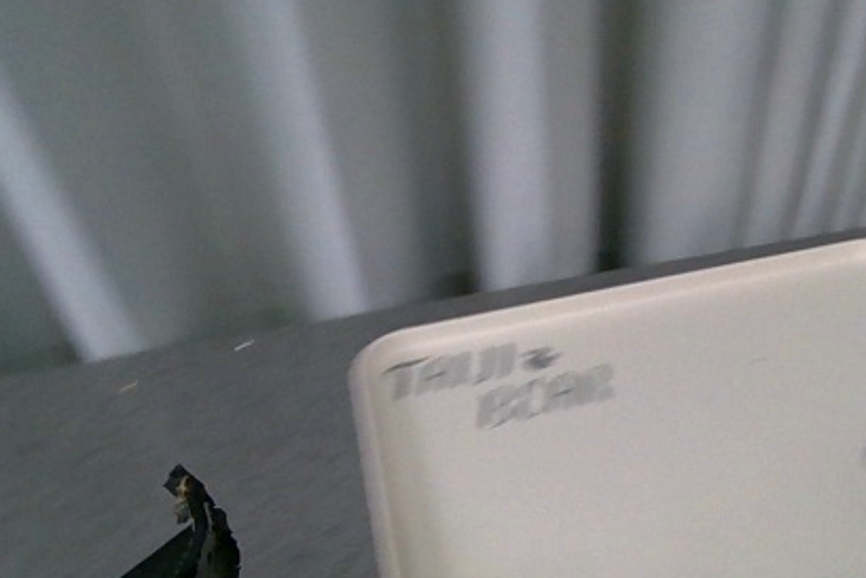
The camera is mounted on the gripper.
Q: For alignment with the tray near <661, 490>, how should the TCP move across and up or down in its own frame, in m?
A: 0.073 m right and 0.213 m down
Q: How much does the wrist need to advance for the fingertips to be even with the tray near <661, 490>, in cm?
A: 27.8 cm
